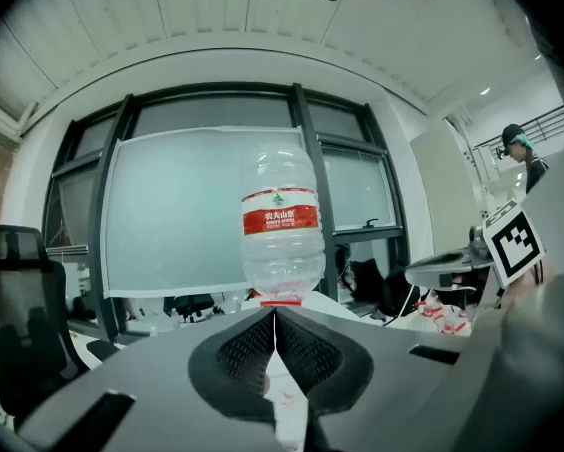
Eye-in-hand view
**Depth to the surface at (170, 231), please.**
Depth: 83.3 centimetres.

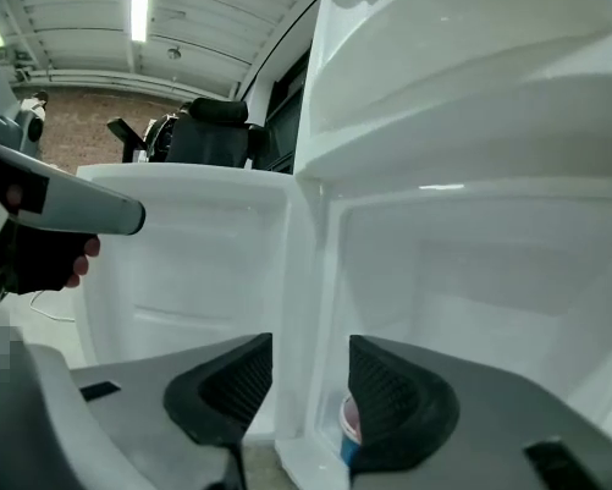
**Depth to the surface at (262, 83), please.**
Depth: 200.7 centimetres.

